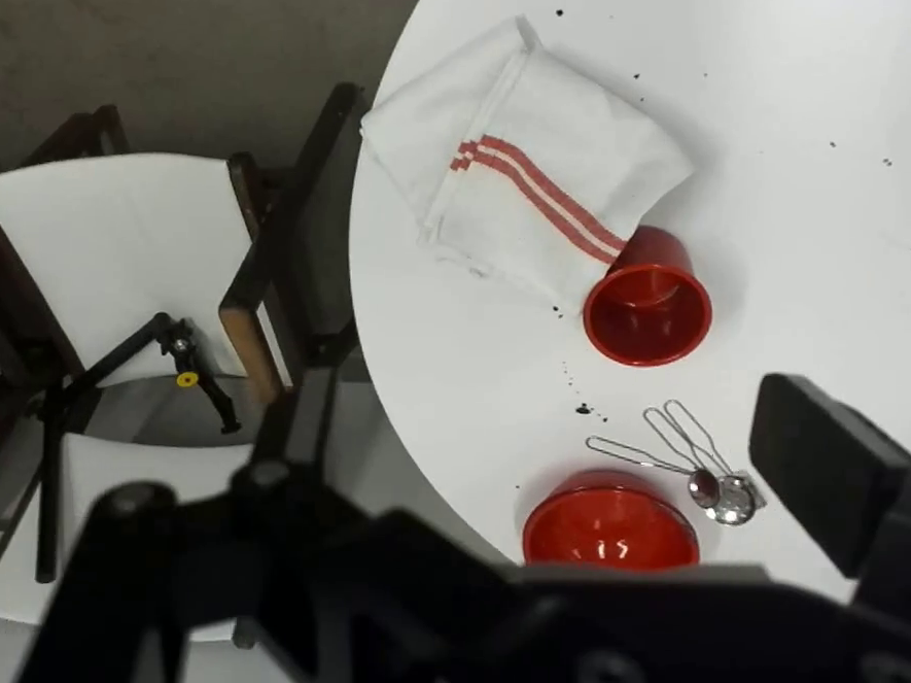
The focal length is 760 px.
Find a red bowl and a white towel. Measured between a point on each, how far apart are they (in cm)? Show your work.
Red bowl: pixel (611, 523), depth ~ 78.4 cm
White towel: pixel (534, 157), depth ~ 56.5 cm
Difference across the image ~ 35.5 cm
Depth difference = 78.4 - 56.5 = 21.9 cm
Distance = sqrt(difference across the image**2 + depth difference**2) = sqrt(35.5**2 + 21.9**2) = 41.7 cm
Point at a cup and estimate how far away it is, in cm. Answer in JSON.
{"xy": [649, 322], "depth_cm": 63.3}
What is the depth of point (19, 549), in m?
1.25
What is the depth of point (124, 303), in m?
1.29
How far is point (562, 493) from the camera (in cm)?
74.8
